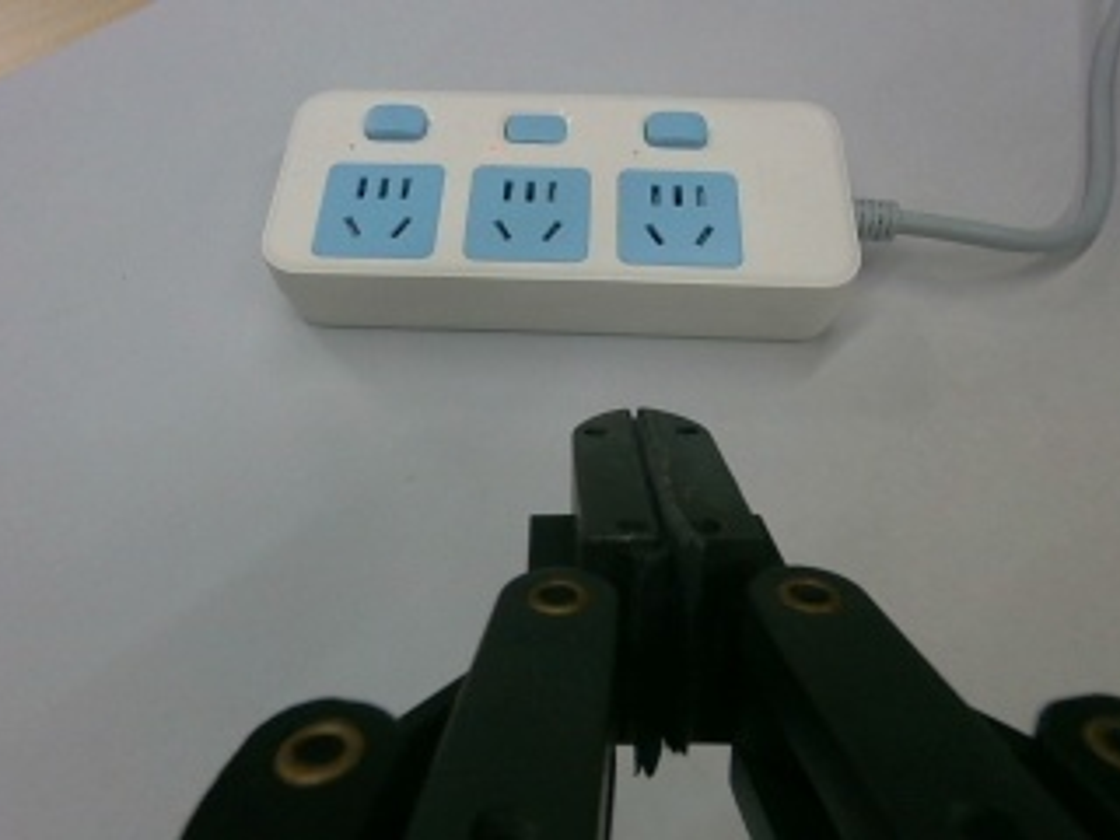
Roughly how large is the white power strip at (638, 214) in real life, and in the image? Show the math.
Real size ≈ 16.7 cm
Opposite edges: (275, 203), (853, 222)
Size in the image = √((853 − 275)² + (222 − 203)²) = 578 px
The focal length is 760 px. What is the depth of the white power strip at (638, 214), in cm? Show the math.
Distance from the camera = focal length × real size / size in the image = 760 × 16.7 / 578 = 22.0 cm
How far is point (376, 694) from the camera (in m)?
0.19
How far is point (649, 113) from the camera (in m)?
0.24
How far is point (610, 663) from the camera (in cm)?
6.5
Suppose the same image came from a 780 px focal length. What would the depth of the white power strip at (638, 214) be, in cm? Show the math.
Distance from the camera = focal length × real size / size in the image = 780 × 16.7 / 578 = 22.5 cm
